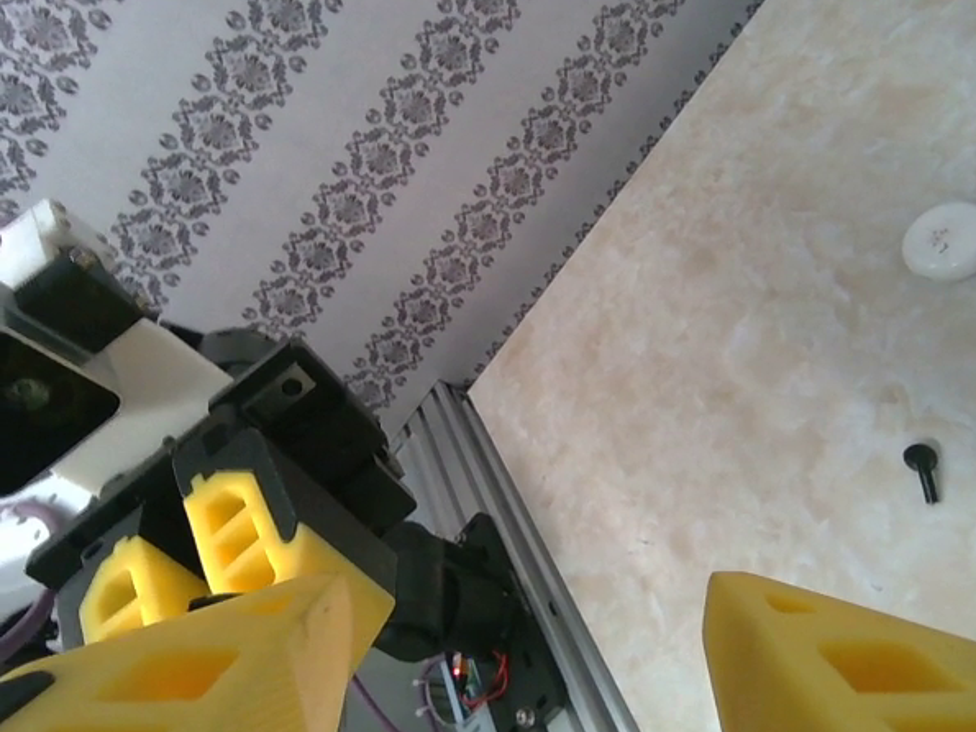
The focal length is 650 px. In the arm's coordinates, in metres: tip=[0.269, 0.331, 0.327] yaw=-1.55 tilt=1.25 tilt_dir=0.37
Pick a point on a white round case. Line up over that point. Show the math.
White round case: pixel (950, 240)
Spot straight below the gripper: right of the image
Error right in the image ≈ 0.057 m (as if seen from straight overhead; perspective puts the point's pixel left of the landing spot)
Error up in the image ≈ 0.250 m
Image right, in the arm's axes = (cos(yaw), sin(yaw)) = (cos(-1.55), sin(-1.55)) = (0.021, -1.000)
Image up, in the arm's axes = (-sin(yaw), cos(yaw)) = (1.000, 0.021)
Move = error right × image right + error up × image up = 0.057 × (0.021, -1.000) + 0.250 × (1.000, 0.021) = (0.251, -0.052) m
Target = tip + move = (0.269, 0.331) + (0.251, -0.052) = (0.520, 0.279) m
Distance to move = √(0.251² + (-0.052)²) = 0.256 m
Lined up already (within 0.02 m)? 0.256 ≥ 0.02, so no
